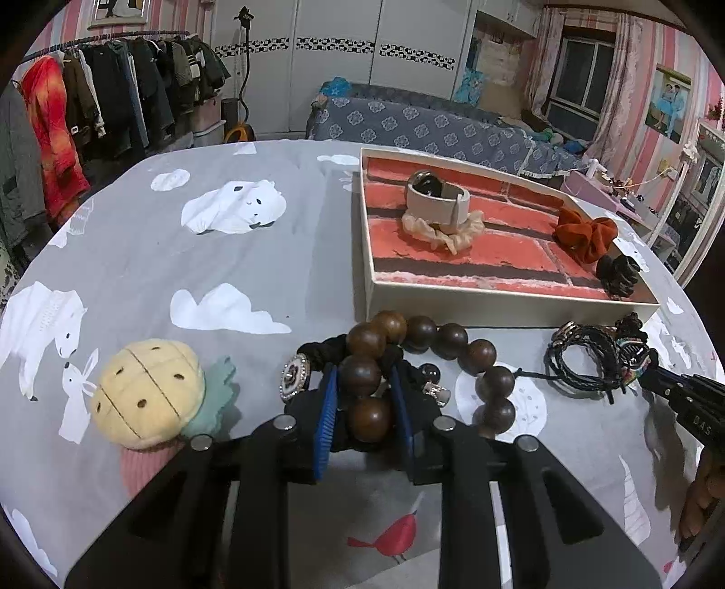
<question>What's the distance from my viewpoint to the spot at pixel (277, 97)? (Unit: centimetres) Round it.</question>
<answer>Approx. 254 centimetres</answer>
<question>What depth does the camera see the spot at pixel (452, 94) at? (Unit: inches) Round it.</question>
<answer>Approx. 103 inches</answer>
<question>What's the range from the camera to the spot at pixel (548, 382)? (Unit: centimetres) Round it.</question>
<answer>Approx. 15 centimetres</answer>
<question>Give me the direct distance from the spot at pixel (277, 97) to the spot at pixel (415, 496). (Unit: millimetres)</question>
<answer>Approx. 3583 millimetres</answer>
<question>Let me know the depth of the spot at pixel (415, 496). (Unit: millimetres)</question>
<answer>Approx. 99 millimetres</answer>
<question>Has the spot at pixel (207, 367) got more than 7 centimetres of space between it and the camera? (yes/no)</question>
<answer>Yes</answer>
